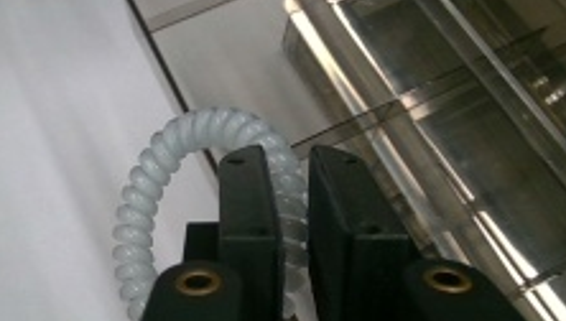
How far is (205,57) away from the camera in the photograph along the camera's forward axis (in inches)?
11.34

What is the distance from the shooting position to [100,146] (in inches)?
10.26

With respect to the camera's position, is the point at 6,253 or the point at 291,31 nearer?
the point at 6,253

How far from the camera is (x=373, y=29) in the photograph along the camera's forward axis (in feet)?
0.712

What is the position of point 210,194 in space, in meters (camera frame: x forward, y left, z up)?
(0.259, 0.035, -0.016)

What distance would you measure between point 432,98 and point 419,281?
13.8cm

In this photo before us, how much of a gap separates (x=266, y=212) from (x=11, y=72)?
23.6 centimetres

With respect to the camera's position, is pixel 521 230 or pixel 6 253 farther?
pixel 6 253

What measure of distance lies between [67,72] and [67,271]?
10.1cm

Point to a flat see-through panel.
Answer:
(210, 24)

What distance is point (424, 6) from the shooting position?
188 millimetres

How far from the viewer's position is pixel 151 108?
0.893 ft

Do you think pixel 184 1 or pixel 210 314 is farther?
pixel 184 1

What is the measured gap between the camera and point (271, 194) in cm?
8.9

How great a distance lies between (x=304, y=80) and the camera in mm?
289

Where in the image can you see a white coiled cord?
[177,179]

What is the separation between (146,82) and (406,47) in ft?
0.442

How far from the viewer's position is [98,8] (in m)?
0.291

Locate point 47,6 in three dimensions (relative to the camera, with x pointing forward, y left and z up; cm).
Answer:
(28.7, 12.7, 8.3)
